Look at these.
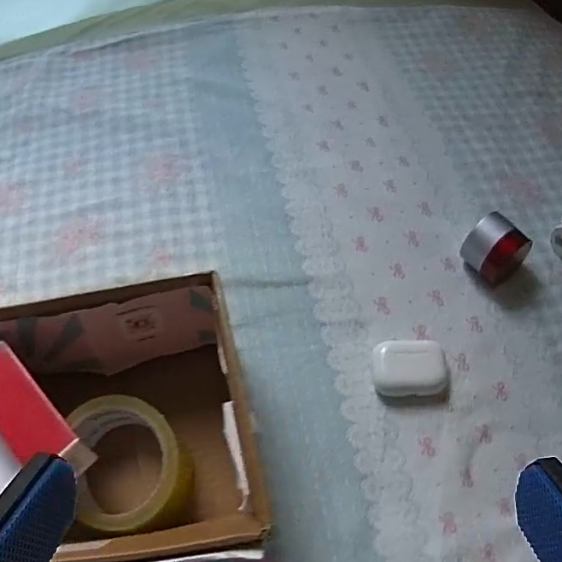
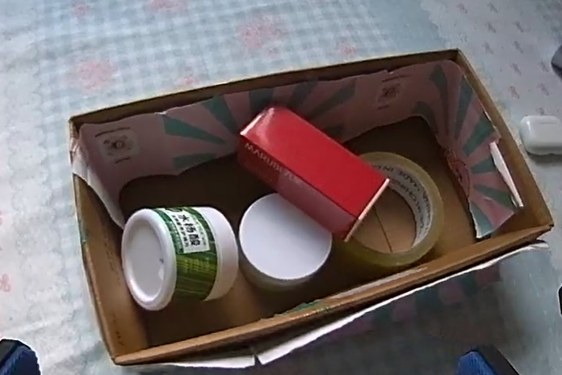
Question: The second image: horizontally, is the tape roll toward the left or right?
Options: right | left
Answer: right

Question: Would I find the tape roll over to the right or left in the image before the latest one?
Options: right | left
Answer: left

